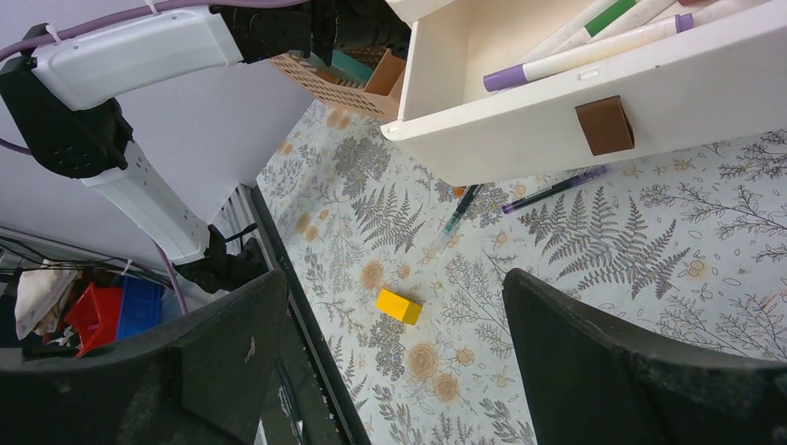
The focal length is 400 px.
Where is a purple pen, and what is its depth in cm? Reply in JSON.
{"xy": [515, 204], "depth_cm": 44.4}
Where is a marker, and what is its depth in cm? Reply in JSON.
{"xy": [515, 76], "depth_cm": 25.5}
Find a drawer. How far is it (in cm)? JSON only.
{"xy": [698, 83], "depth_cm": 17.3}
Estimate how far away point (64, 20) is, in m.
0.643
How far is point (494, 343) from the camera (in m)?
0.406
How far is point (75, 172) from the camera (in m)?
0.429
